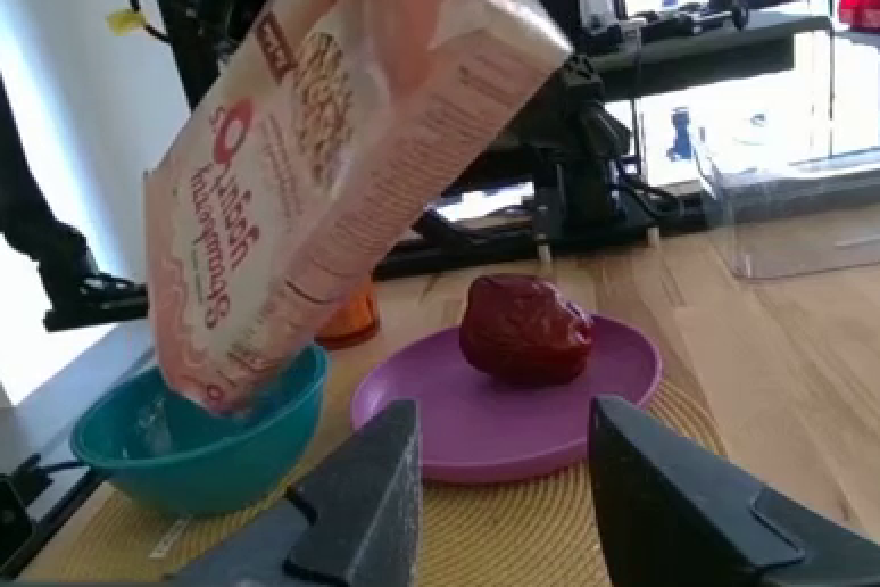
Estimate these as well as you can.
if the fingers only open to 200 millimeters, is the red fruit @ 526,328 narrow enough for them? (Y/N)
Y
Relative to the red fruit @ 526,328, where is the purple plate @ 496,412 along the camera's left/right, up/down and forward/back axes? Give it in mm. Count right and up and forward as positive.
-18, -54, 9
